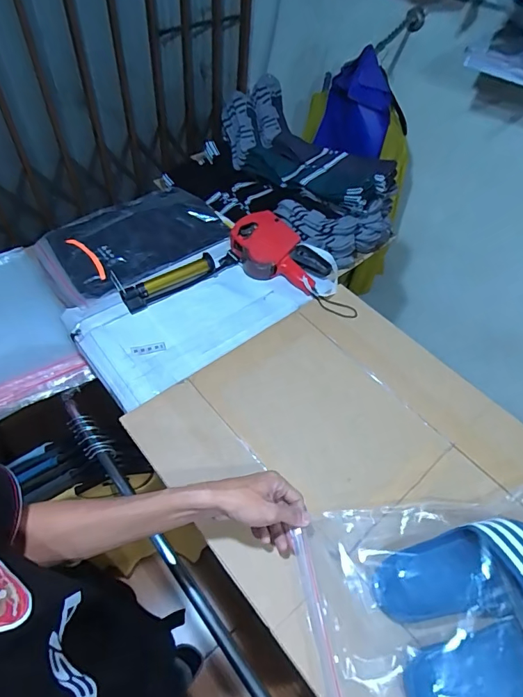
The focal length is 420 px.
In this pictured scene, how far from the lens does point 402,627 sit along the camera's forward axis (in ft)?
1.623

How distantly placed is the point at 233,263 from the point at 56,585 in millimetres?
668

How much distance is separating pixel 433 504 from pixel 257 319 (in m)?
0.429

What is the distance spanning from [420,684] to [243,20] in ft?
7.406

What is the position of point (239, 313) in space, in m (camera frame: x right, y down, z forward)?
(-0.043, -0.068, 0.817)

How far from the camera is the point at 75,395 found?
841 mm

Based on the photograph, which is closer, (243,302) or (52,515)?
(52,515)

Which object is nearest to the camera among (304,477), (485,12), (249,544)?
(249,544)

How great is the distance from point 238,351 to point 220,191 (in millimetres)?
586

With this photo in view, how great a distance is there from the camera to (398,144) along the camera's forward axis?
1392mm

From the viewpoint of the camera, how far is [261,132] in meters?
1.228

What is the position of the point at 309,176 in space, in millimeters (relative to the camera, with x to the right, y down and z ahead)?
(122, -441, 1100)

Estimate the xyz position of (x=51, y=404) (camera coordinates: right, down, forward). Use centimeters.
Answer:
(-68.1, 18.1, 136.3)

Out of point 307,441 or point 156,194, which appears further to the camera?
point 156,194

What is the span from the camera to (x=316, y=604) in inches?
20.10

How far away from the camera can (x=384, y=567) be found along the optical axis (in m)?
0.529

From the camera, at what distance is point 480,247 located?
1.621 meters

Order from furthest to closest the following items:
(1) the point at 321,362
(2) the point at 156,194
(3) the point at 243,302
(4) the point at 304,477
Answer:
(2) the point at 156,194
(3) the point at 243,302
(1) the point at 321,362
(4) the point at 304,477

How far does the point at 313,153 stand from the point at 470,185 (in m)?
0.713

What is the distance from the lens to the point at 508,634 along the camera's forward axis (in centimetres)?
46.7

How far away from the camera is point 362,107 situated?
1.313 m

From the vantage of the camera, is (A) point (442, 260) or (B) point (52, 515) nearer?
(B) point (52, 515)

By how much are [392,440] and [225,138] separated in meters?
0.993
